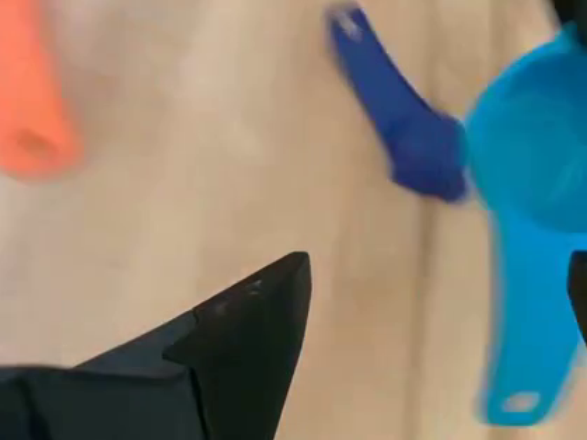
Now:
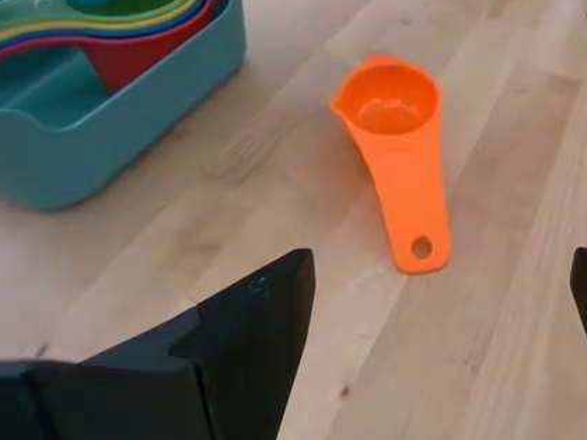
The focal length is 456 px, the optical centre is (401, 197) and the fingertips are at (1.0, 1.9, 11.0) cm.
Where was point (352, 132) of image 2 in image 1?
out of view
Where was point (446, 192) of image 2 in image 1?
[56, 66]
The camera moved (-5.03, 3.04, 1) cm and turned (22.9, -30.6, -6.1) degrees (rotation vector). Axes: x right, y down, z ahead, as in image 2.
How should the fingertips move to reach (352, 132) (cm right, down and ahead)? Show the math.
In image 1: out of view, so can't triangulate
Estimated depth ≈ 24.8 cm
Right of the camera = (x - centre x) × depth / focal length = (352 - 401) × 24.8 / 456 = -2.7 cm
Down from the camera = (y - centre y) × depth / focal length = (132 - 197) × 24.8 / 456 = -3.5 cm
Offset = (right, down, depth) - fingertips = (-2.7, -3.5, 24.8) - (1.0, 1.9, 11.0) = (-3.7, -5.4, 13.8) cm
Between the fingers? no
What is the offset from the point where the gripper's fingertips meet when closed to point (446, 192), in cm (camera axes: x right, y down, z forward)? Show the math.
In image 1: (56, 66)
Lens distortion: small
Corrected for the turn = (56, 66) rotated by (-22.9, 30.6, 6.1) degrees = (359, 246)
Parallax in x = 359 - 446 = -87 px
Pixels from centre = 359 - 401 = -42 px
Depth = (focal length × move right - pixels from centre × move ahead) / parallax = (456 × (-5.03) - (-42) × 1) / (-87) = (-2293.68 - (-42)) / (-87) = -2251.68 / (-87) = 25.9 cm
Right of the camera = (x - centre x) × depth / focal length = (446 - 401) × 25.9 / 456 = 2.6 cm
Down from the camera = (y - centre y) × depth / focal length = (192 - 197) × 25.9 / 456 = -0.3 cm
Offset = (right, down, depth) - fingertips = (2.6, -0.3, 25.9) - (1.0, 1.9, 11.0) = (1.6, -2.2, 14.9) cm
Between the fingers? no
